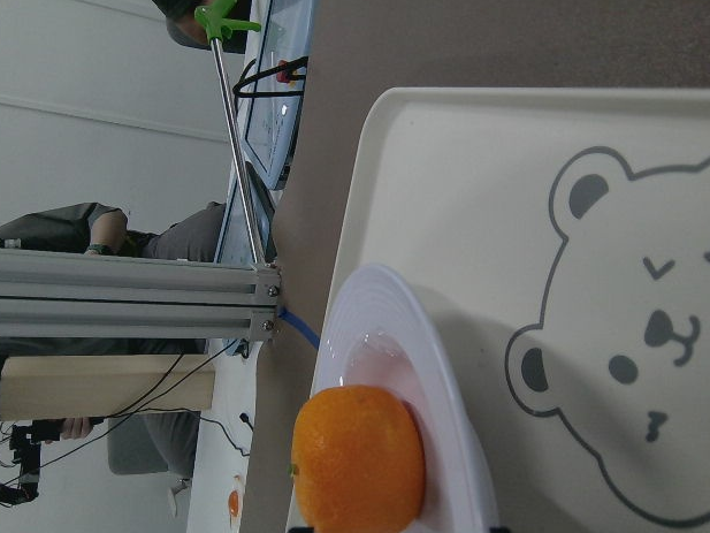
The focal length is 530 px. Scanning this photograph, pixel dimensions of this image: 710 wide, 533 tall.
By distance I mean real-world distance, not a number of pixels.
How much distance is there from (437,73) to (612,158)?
133mm

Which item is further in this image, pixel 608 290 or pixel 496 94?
pixel 496 94

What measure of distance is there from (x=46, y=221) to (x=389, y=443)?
1.41m

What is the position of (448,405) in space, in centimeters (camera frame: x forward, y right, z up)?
(18.1, 3.2, -4.7)

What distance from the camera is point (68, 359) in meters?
1.05

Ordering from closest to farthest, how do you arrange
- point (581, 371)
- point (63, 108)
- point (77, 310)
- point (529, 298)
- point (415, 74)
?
point (581, 371)
point (529, 298)
point (415, 74)
point (77, 310)
point (63, 108)

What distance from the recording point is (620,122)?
7.28 inches

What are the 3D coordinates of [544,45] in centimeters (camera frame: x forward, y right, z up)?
(22.3, 8.0, 9.3)

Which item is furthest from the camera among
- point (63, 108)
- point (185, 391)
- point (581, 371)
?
point (63, 108)

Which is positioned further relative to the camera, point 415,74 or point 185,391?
point 185,391

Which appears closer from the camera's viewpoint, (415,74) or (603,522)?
(603,522)

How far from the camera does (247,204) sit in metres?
0.82

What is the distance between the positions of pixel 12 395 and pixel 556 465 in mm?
1068

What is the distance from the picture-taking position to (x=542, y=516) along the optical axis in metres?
0.20

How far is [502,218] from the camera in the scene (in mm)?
234

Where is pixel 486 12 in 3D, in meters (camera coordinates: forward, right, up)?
(0.258, 0.064, 0.124)

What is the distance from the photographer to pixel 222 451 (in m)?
1.03

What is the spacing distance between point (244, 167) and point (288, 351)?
0.47 m

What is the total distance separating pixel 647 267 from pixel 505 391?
0.08 meters

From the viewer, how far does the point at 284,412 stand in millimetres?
456

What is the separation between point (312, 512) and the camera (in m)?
0.20

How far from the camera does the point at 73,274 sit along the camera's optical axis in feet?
1.33

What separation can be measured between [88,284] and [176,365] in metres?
0.75
